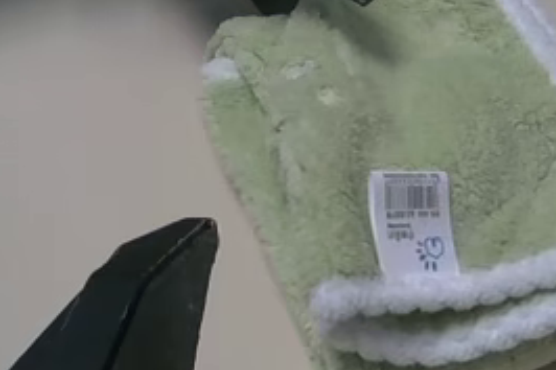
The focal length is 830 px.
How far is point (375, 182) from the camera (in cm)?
23.1
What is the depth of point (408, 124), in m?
0.265
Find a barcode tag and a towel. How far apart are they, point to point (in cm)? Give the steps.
Barcode tag: pixel (410, 220), depth ~ 23.3 cm
Towel: pixel (458, 97), depth ~ 27.8 cm
Gap in the image plane ~ 4.4 cm
Depth gap = 27.8 - 23.3 = 4.5 cm
Distance = sqrt(gap in the image plane**2 + depth gap**2) = sqrt(4.4**2 + 4.5**2) = 6.3 cm
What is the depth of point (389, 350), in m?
0.223
